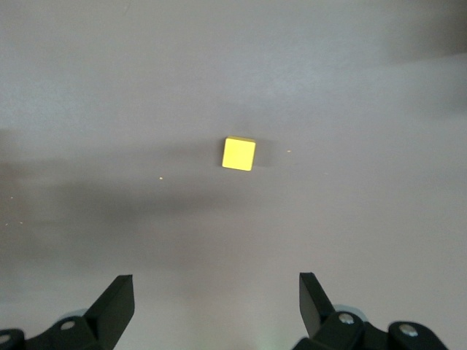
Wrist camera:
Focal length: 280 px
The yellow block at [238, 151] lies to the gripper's right.
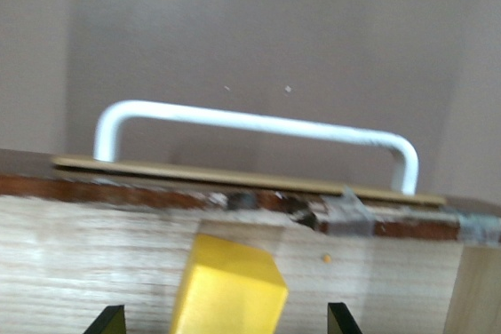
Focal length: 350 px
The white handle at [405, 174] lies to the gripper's right.
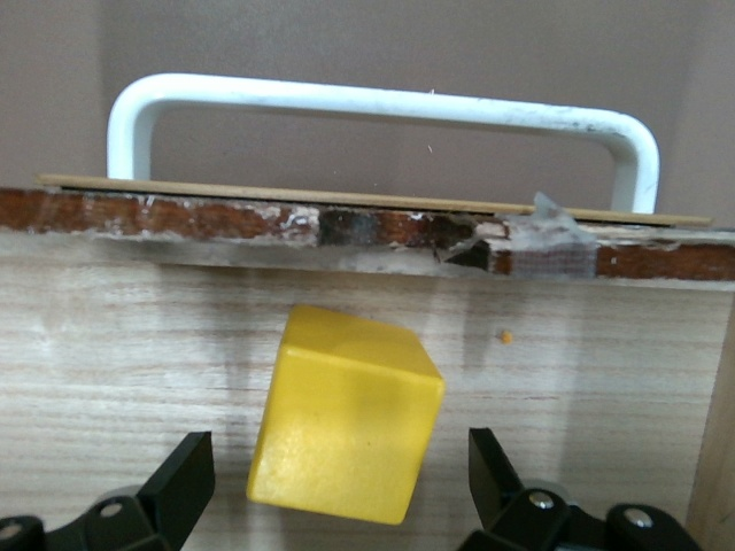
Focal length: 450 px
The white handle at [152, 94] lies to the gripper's left.
